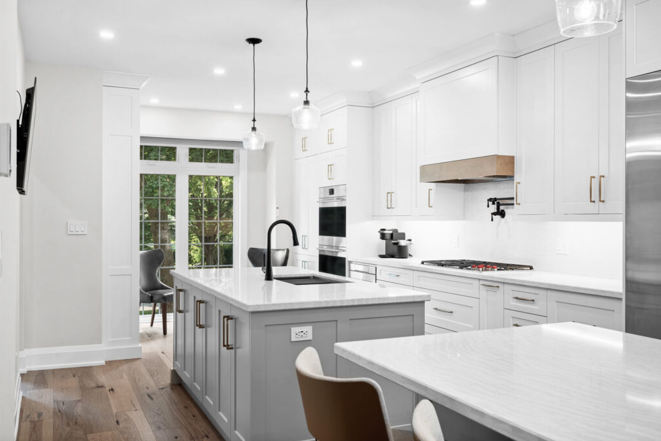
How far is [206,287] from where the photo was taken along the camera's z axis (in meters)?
3.14

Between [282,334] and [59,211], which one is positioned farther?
[59,211]

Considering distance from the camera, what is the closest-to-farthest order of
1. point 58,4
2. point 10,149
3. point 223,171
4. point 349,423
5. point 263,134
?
1. point 349,423
2. point 10,149
3. point 58,4
4. point 263,134
5. point 223,171

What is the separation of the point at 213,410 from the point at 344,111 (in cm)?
366

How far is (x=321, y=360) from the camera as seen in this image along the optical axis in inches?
104

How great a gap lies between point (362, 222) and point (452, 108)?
70.7 inches

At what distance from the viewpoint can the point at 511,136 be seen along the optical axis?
407 cm

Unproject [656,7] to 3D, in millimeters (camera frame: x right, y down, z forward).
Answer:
(1589, -1038, 2655)

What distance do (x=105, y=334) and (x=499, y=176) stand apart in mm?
3695

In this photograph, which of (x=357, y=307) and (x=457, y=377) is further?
(x=357, y=307)

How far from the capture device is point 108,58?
15.0ft

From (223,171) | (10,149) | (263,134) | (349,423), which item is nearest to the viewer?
(349,423)

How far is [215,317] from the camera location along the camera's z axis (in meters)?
3.06

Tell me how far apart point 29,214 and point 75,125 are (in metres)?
0.86

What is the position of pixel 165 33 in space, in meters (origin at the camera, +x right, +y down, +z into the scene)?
(-1.20, -1.36, 3.98)

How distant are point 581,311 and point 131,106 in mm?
4133

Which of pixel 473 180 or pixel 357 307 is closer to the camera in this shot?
pixel 357 307

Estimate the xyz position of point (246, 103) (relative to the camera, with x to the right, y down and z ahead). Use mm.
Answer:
(-963, -1353, 6278)

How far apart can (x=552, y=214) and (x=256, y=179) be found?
440 centimetres

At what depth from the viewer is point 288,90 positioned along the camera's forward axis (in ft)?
18.5

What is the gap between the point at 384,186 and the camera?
18.7 feet

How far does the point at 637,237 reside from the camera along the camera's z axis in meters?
2.69

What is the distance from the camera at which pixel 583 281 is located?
3469 mm
